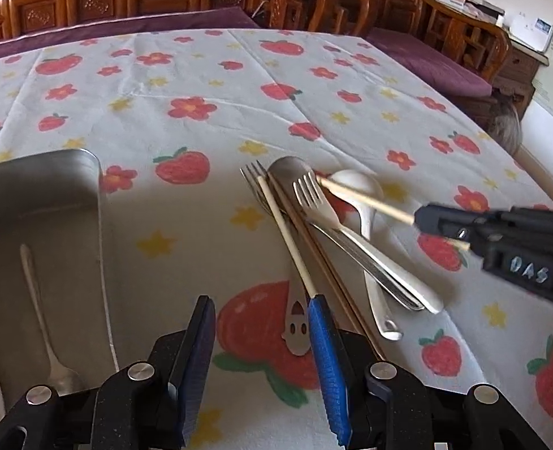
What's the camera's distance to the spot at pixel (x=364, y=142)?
37.7cm
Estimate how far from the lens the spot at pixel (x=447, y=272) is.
26.3cm
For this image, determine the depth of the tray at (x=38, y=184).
21.3cm
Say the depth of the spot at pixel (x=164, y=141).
31.8cm
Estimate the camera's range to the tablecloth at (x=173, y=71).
43.4cm
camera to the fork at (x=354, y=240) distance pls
26.3cm
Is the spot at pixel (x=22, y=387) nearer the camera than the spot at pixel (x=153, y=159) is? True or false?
true
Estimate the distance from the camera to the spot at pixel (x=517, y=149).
153.6cm
